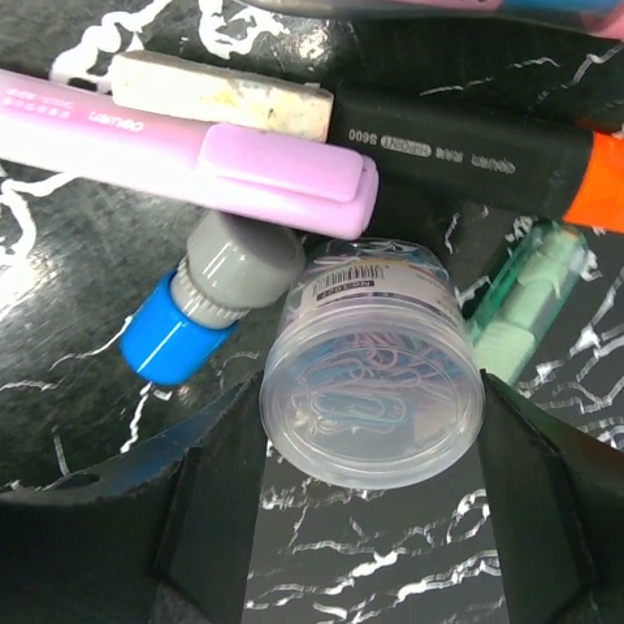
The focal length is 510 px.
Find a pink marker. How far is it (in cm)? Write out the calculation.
Position in the image: (277, 178)
Opposite edges: (152, 192), (170, 118)
Apparent span = sqrt((170 - 152)^2 + (192 - 118)^2) = 76 px
True span ≈ 2.0 cm
Distance = focal length * true span / apparent span = 510 * 2.0 / 76 = 13.4 cm
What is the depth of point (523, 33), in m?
0.139
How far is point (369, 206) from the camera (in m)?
0.129
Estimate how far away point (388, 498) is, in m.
0.244
